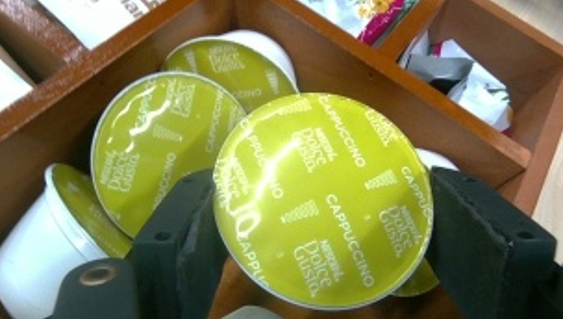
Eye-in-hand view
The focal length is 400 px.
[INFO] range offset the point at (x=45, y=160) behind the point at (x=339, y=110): 0.9 inches
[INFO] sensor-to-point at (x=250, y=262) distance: 3.4 inches
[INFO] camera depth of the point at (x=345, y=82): 5.8 inches
